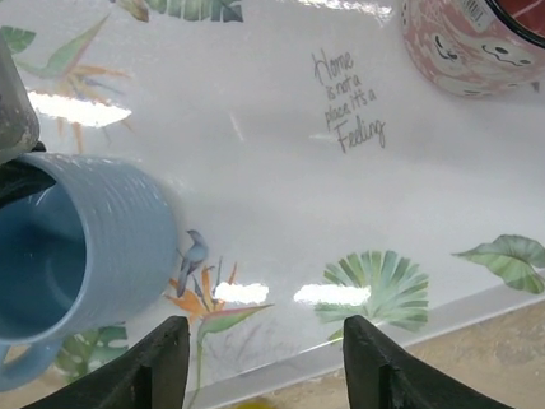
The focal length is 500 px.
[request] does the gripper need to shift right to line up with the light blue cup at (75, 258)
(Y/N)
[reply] N
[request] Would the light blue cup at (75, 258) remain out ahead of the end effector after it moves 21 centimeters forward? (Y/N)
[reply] N
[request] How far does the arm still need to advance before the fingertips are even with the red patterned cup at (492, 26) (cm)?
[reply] 9.3 centimeters
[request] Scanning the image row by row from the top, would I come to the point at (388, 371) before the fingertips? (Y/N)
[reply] N
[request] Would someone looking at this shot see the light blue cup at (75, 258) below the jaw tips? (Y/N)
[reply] N
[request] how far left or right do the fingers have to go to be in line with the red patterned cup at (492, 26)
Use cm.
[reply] 7.9 centimeters to the right
